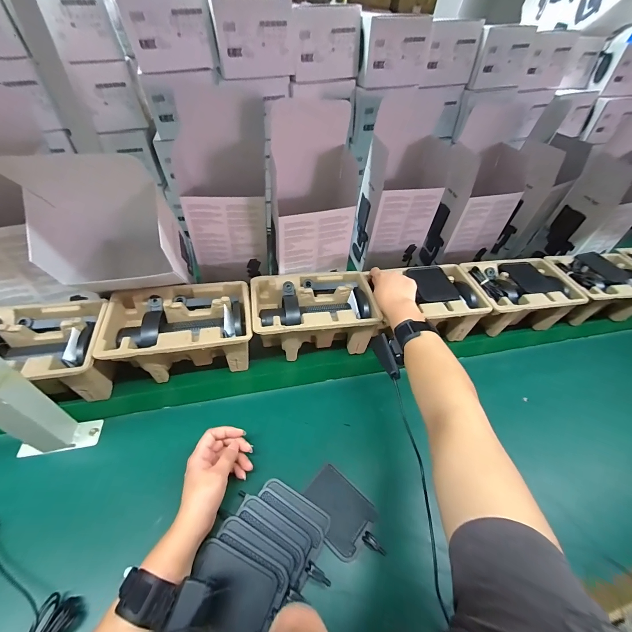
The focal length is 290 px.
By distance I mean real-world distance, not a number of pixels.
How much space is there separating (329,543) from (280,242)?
0.46m

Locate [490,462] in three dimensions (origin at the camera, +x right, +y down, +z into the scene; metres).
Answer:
(0.172, 0.144, 0.290)

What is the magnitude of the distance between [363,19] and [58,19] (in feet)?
1.86

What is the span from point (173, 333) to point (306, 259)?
0.898ft

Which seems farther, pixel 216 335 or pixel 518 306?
pixel 518 306

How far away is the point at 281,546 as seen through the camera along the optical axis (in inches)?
13.98

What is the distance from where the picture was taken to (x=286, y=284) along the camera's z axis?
565 mm

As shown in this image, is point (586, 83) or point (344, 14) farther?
point (586, 83)

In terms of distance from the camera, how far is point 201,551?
1.140 feet

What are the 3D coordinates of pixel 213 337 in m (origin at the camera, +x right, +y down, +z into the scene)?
(-0.162, 0.035, 0.464)

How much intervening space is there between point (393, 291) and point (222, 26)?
0.57 metres

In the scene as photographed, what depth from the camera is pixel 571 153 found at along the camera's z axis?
758 millimetres

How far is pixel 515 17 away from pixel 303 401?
1049mm

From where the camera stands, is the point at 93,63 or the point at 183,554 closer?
the point at 183,554

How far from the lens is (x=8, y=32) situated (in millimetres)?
504

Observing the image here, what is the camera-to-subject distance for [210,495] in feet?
1.15

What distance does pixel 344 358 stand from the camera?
1.950 feet

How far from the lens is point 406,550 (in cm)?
39.9

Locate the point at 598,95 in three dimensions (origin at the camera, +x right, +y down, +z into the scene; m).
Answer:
(0.842, -0.658, 0.876)

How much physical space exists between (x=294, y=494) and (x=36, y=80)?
2.815ft

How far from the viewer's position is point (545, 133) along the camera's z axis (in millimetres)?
734

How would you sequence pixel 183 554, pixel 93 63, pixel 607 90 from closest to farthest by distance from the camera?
pixel 183 554 < pixel 93 63 < pixel 607 90

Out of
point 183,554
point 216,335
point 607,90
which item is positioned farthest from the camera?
point 607,90
